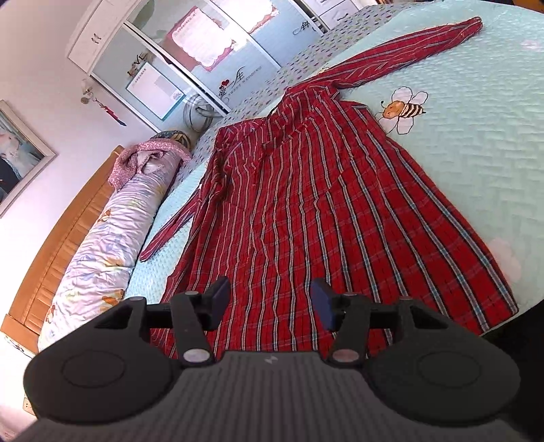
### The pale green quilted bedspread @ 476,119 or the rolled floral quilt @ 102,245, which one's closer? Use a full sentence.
Between the rolled floral quilt @ 102,245 and the pale green quilted bedspread @ 476,119, the one closer to the camera is the pale green quilted bedspread.

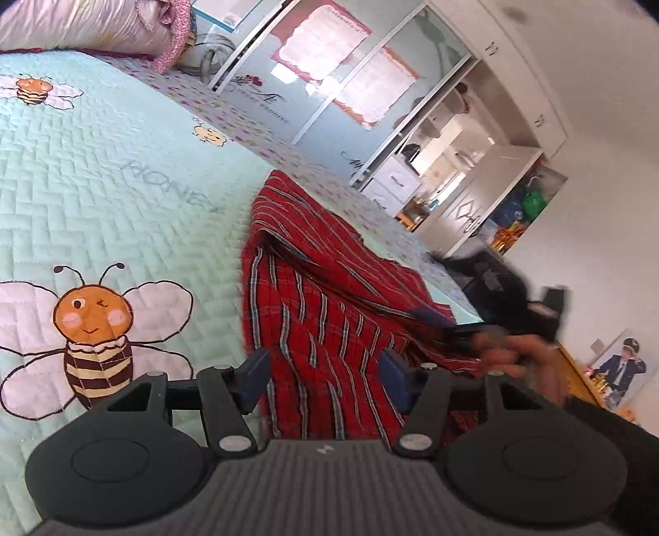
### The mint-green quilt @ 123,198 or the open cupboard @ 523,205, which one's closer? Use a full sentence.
Between the open cupboard @ 523,205 and the mint-green quilt @ 123,198, the one closer to the camera is the mint-green quilt.

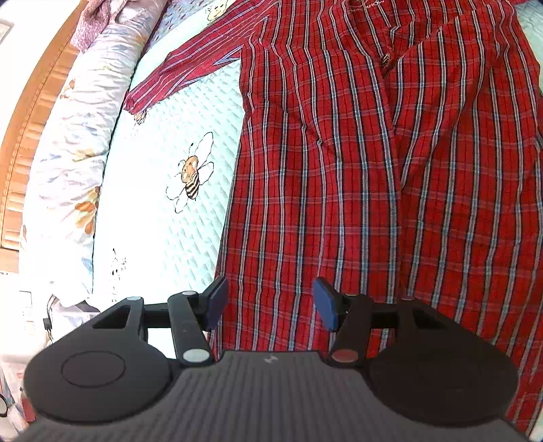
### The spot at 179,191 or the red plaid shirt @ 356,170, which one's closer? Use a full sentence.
Between the red plaid shirt @ 356,170 and the spot at 179,191, the one closer to the camera is the red plaid shirt @ 356,170.

